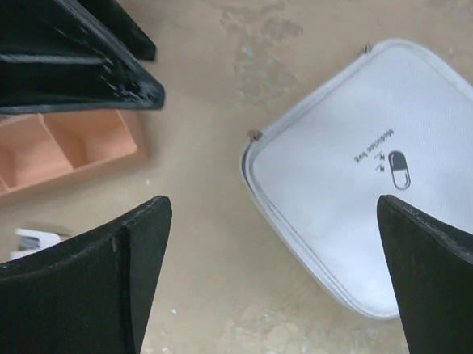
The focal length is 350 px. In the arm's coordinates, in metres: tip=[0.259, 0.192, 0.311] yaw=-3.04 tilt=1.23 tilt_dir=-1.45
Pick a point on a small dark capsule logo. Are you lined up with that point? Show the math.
Small dark capsule logo: at (395, 158)
Going straight down, the gripper lands at: (286, 256)
Gap right in the image ~ 0.114 m
Gap up in the image ~ 0.090 m
Image right, in the arm's axes = (cos(yaw), sin(yaw)) = (cos(-3.04), sin(-3.04)) = (-0.995, -0.101)
Image up, in the arm's axes = (-sin(yaw), cos(yaw)) = (0.101, -0.995)
Move = gap right * image right + gap up * image up = 0.114 * (-0.995, -0.101) + 0.090 * (0.101, -0.995) = (-0.104, -0.101) m
New position = tip + move = (0.259, 0.192) + (-0.104, -0.101) = (0.155, 0.091) m
Length of the move = sqrt((-0.104)**2 + (-0.101)**2) = 0.145 m
Lined up (within 0.02 m)? 0.145 >= 0.02, so no
